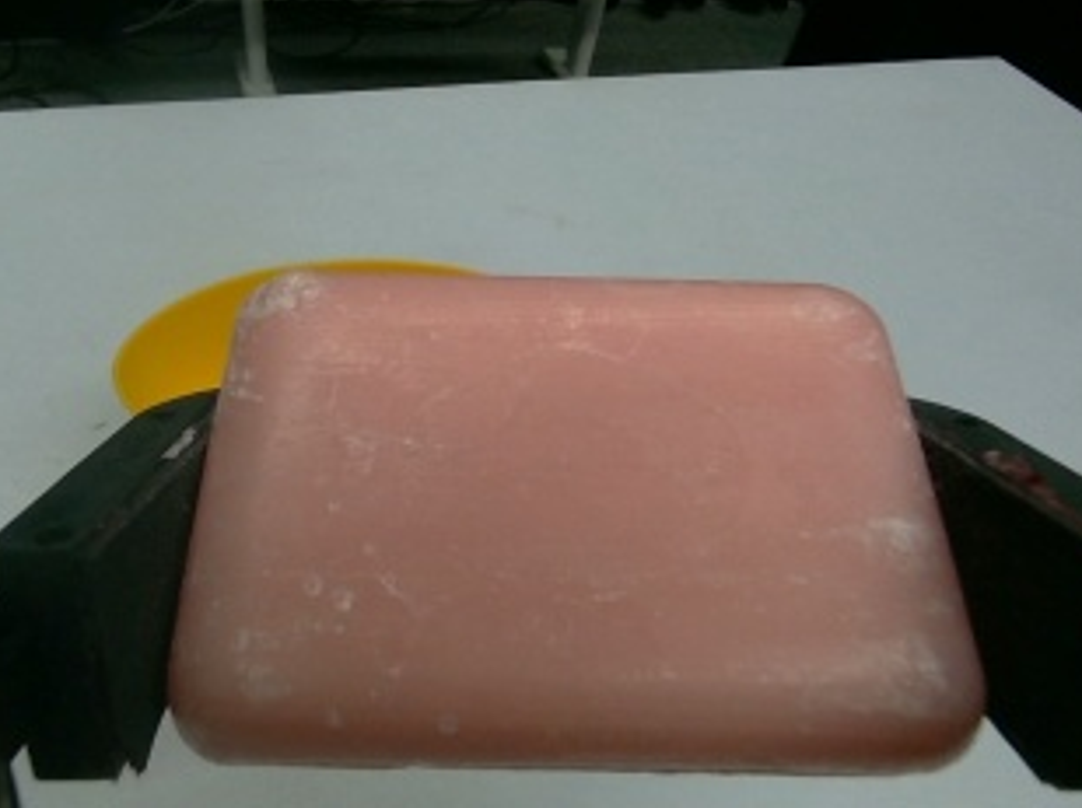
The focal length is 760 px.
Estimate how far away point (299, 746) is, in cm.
6.7
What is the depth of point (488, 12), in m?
2.086
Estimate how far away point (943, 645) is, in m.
0.070
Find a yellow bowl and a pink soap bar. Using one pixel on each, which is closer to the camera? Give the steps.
Yellow bowl: at (169, 362), depth ≈ 20.3 cm
Pink soap bar: at (569, 554), depth ≈ 7.2 cm
Depths: 7.2 < 20.3
Closer: pink soap bar
